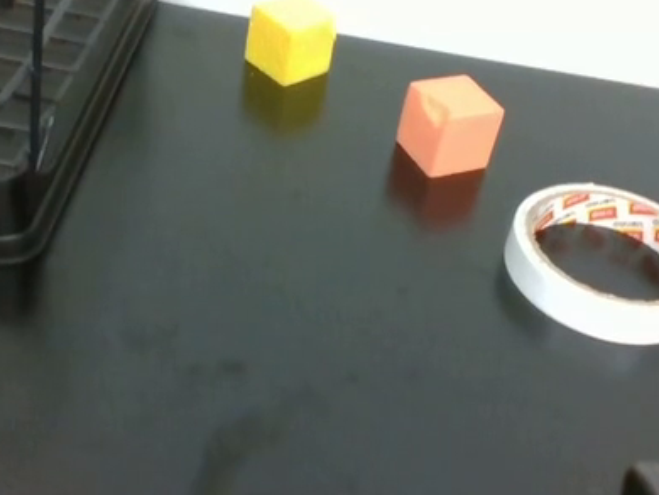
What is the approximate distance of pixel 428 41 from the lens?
0.702 meters

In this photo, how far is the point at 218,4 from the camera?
69.3 centimetres

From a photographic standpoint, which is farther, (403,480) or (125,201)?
(125,201)

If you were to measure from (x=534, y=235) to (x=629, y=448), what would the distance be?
0.453 ft

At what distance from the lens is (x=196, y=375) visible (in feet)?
1.352

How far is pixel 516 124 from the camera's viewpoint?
2.037ft

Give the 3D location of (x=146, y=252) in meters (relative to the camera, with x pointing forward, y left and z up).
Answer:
(0.465, 0.084, -0.002)

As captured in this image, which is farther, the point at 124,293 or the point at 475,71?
the point at 475,71

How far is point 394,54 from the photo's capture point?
0.659 meters

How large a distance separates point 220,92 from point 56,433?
0.264m

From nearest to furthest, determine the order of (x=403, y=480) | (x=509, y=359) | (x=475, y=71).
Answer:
(x=403, y=480) → (x=509, y=359) → (x=475, y=71)

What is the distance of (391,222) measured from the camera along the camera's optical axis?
0.519m

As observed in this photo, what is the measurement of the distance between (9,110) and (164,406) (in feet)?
0.650

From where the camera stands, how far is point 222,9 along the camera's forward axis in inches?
27.38

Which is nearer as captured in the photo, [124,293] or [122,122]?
[124,293]

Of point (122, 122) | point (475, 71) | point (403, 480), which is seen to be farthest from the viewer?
point (475, 71)

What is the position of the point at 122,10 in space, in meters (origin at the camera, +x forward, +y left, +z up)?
(0.589, 0.119, 0.136)

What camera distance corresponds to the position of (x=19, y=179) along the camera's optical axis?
0.428 metres

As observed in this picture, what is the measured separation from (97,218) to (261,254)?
7.9 centimetres

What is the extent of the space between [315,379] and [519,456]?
0.287ft

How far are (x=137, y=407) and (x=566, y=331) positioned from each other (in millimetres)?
204

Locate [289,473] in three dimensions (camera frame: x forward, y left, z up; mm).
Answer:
(383, 15, -85)

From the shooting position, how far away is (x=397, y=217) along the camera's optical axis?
523mm
